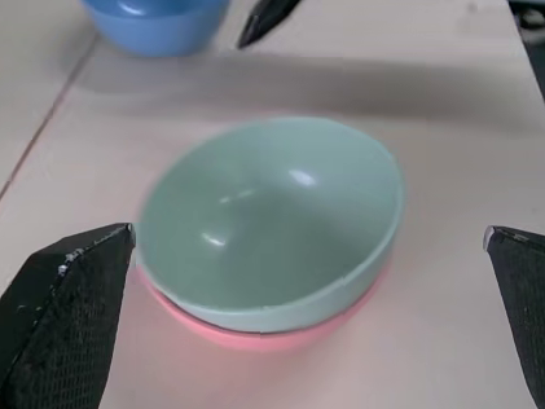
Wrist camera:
Query: Locate the pink bowl with one point. Write "null" for anything that's not in the picture.
Result: column 263, row 342
Query: How far does point column 319, row 405 lie from the point of view of this shot in cm?
Result: 24.0
